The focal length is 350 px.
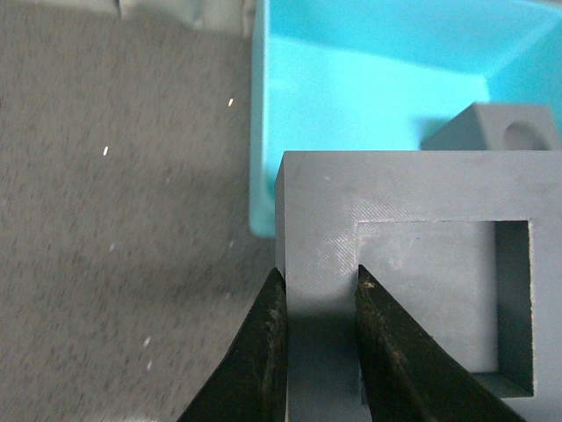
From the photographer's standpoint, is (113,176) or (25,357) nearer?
(25,357)

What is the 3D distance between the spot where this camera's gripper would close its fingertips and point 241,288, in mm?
197

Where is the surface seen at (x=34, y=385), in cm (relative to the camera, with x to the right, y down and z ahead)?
(-16.6, 11.4, 23.5)

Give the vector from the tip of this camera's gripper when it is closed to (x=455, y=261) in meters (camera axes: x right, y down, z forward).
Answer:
(0.043, -0.005, 0.005)

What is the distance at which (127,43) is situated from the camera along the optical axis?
33.2 centimetres

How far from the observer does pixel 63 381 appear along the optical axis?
24.0 centimetres

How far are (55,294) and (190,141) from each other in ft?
0.536

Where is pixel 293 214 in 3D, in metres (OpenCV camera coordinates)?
(0.003, -0.001, 0.093)

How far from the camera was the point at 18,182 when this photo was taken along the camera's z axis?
271mm

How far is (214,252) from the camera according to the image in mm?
293

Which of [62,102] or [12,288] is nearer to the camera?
[12,288]

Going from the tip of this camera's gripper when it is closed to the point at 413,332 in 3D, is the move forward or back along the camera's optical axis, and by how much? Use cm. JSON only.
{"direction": "back", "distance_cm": 3.0}

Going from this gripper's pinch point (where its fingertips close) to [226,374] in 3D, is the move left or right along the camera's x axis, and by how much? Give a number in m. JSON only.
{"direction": "left", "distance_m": 0.020}

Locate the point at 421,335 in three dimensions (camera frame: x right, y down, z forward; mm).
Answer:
(29, 24, 72)

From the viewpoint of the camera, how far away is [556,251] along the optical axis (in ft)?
0.322

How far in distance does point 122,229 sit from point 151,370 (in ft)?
0.360

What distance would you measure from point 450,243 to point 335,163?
4.5cm

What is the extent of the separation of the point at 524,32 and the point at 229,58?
32.3 centimetres

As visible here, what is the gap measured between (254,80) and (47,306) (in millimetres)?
248

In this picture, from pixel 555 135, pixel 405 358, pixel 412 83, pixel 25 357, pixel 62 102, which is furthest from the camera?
pixel 412 83

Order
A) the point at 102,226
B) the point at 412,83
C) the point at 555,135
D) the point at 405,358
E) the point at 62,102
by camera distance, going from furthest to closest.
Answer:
the point at 412,83, the point at 555,135, the point at 62,102, the point at 102,226, the point at 405,358

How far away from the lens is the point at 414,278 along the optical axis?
105 millimetres

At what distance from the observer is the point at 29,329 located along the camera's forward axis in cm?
24.4

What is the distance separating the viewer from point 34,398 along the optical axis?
233 mm

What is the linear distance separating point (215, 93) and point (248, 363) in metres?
0.317

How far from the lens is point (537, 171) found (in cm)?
9.9

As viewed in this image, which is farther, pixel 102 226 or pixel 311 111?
pixel 311 111
